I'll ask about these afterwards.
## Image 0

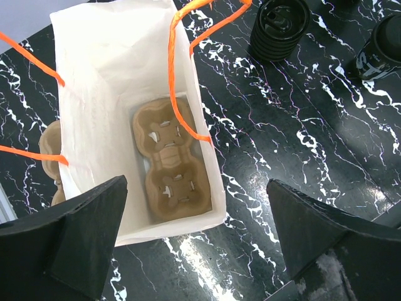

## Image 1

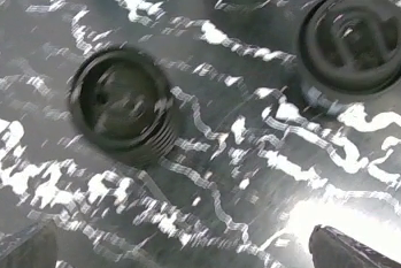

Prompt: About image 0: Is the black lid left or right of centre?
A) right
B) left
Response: A

